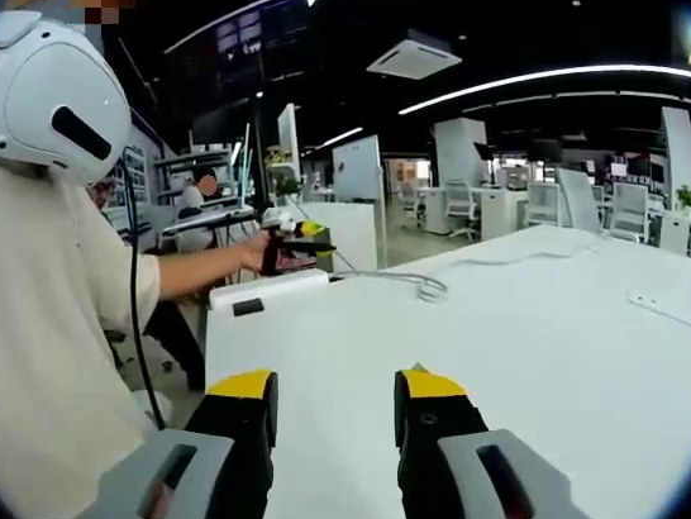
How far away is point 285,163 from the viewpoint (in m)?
3.106

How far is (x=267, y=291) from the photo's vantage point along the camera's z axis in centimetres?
45.6

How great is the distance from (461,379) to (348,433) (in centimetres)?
11.8

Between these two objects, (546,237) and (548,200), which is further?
(548,200)

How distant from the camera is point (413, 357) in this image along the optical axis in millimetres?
264

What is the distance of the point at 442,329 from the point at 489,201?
342.4 cm

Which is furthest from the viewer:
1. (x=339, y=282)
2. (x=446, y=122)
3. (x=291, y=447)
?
(x=446, y=122)

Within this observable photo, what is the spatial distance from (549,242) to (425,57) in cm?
296.6

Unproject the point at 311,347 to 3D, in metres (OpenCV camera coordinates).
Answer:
(-0.038, 0.103, 0.298)

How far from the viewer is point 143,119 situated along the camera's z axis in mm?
2835

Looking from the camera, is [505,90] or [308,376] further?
[505,90]

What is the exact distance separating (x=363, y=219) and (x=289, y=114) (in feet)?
6.728

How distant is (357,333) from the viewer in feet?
1.058

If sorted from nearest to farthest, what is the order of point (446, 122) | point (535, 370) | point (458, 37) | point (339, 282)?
point (535, 370) → point (339, 282) → point (458, 37) → point (446, 122)

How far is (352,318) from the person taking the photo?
36.2cm

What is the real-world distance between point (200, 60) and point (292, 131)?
266.6cm

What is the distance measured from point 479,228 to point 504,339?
3964 millimetres

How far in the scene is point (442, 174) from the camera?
5.594 metres

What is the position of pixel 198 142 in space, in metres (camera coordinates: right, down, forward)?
(-0.782, -0.622, 1.165)

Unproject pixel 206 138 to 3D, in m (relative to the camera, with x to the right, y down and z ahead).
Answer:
(-0.704, -0.615, 1.129)

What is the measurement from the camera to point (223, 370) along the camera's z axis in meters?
0.254

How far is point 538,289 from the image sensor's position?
0.368 meters
